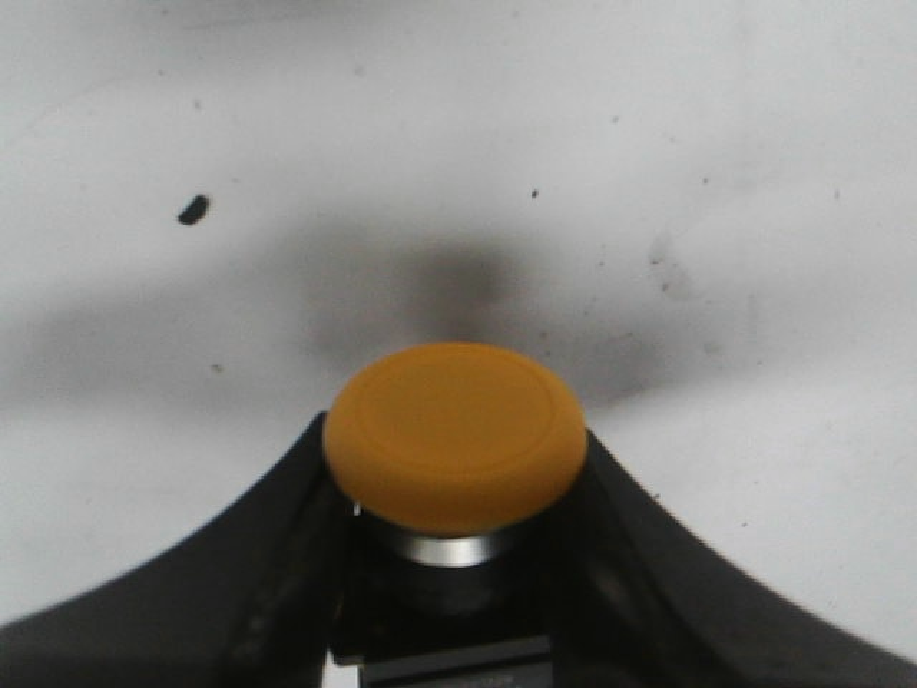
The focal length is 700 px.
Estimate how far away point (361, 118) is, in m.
0.11
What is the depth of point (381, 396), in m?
0.11
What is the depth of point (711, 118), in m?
0.13
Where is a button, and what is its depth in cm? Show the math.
Location: (456, 437)
Opposite edges: (324, 440), (585, 440)
Span in the image = 585 − 324 = 261 px
Actual span ≈ 3.8 cm
Depth = focal length × actual span / span in the image = 700 × 3.8 / 261 = 10.2 cm
